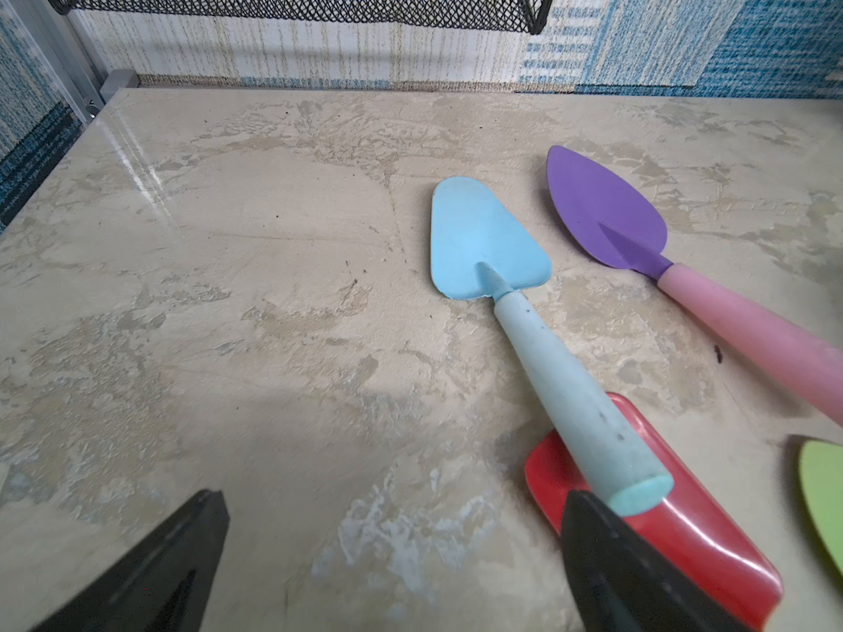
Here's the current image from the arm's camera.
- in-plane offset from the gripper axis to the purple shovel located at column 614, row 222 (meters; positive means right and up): (0.15, 0.03)
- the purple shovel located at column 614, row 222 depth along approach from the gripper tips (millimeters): 175
